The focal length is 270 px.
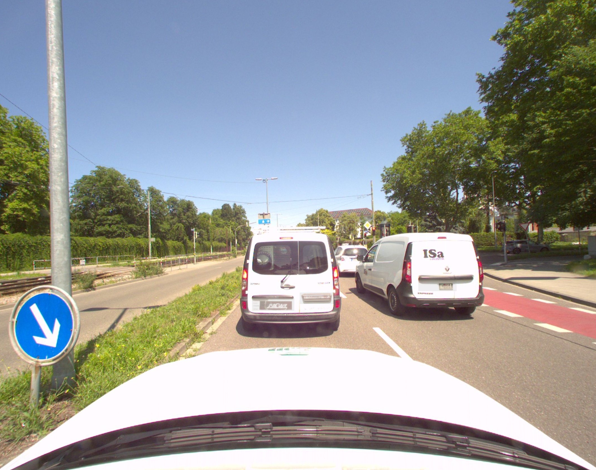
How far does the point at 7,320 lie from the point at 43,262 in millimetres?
22778

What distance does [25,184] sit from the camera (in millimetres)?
23071

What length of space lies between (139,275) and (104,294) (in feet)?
14.3

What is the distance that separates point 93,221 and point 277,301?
5159 centimetres

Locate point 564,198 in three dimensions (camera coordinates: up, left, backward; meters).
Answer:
(2.20, -16.22, -17.52)

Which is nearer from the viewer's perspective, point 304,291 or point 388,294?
point 304,291

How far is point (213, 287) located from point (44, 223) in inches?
1012

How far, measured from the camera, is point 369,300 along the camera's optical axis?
7459 mm

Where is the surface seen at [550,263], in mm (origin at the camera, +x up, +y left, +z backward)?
(-1691, -14731, -16625)

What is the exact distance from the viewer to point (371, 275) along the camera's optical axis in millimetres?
7394

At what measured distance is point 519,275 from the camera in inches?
471

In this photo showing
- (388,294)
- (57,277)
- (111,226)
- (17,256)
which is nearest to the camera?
(388,294)

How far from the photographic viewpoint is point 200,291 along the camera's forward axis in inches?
305

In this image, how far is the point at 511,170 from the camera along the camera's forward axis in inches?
1730

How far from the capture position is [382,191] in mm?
41499

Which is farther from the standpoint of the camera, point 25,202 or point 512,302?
point 25,202

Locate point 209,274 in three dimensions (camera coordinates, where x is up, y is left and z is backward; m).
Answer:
(-2.33, 5.34, -15.94)

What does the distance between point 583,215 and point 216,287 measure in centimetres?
2497

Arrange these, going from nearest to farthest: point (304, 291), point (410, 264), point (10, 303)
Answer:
point (304, 291), point (410, 264), point (10, 303)

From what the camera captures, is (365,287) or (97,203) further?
(97,203)

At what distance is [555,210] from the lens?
1694cm

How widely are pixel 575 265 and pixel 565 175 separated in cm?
564

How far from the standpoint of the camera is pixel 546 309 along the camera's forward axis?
6.36 m
